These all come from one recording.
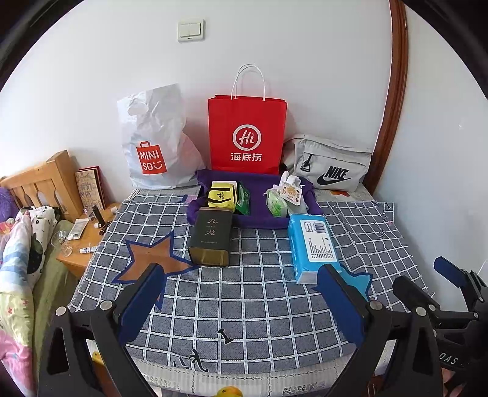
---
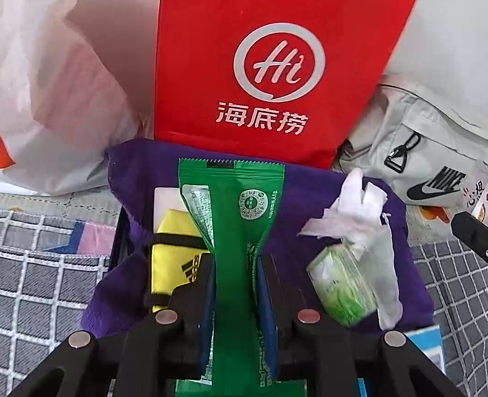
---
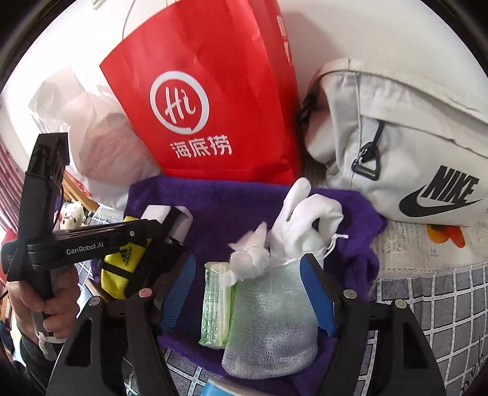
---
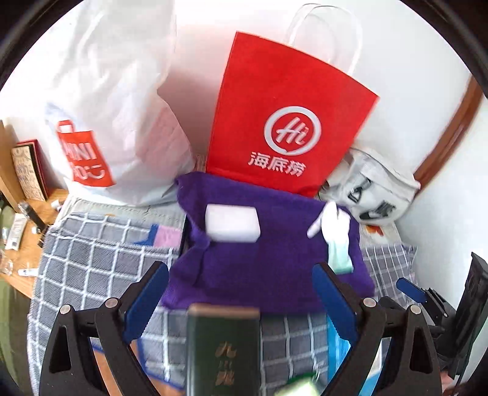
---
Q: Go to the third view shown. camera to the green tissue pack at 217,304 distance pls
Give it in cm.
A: Around 13.1 centimeters.
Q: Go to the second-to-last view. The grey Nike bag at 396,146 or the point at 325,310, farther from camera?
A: The grey Nike bag at 396,146 sits farther back.
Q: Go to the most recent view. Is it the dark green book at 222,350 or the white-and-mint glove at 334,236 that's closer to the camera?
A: Looks like the dark green book.
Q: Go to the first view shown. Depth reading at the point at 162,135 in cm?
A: Around 43.2 centimeters.
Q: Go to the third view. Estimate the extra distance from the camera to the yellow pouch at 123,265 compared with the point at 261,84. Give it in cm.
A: Around 4.4 centimeters, I think.
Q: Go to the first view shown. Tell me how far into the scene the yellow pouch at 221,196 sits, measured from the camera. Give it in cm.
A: That's 48.7 centimeters.
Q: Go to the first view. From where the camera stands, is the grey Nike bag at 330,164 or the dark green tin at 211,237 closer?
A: The dark green tin, by the look of it.
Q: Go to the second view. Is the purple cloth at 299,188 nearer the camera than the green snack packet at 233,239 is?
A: no
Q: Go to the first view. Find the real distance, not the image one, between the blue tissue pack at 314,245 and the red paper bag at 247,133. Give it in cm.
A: ~36.5 centimeters
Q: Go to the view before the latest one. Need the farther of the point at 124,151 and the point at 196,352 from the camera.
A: The point at 124,151, by depth.
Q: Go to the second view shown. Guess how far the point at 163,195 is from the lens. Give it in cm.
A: Depth: 27.1 centimeters.
